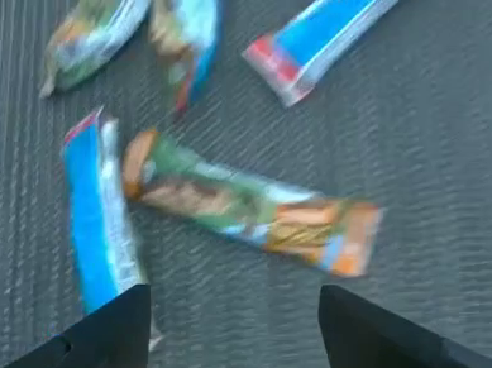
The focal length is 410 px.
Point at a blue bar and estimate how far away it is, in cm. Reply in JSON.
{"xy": [99, 228], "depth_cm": 21.1}
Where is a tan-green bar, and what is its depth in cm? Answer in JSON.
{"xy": [253, 208], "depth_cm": 21.2}
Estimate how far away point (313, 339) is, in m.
0.216
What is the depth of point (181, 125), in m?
0.239
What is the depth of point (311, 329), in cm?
21.7
